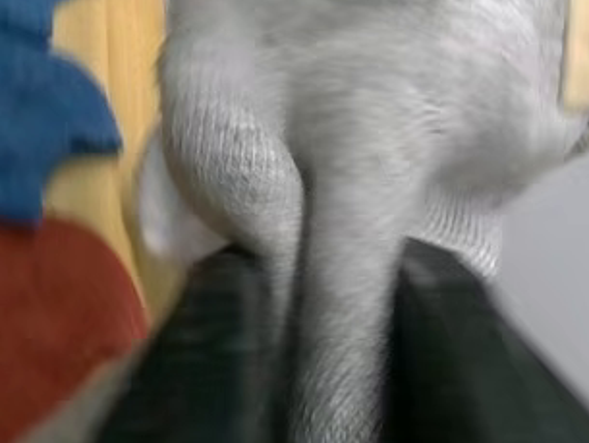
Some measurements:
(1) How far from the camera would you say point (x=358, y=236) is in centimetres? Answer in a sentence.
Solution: The distance between the lens and point (x=358, y=236) is 8.6 centimeters.
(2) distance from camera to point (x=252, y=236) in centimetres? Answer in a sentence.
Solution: Measured from the camera, point (x=252, y=236) is 8.8 centimeters away.
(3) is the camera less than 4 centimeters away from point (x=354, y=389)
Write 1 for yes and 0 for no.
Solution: 0
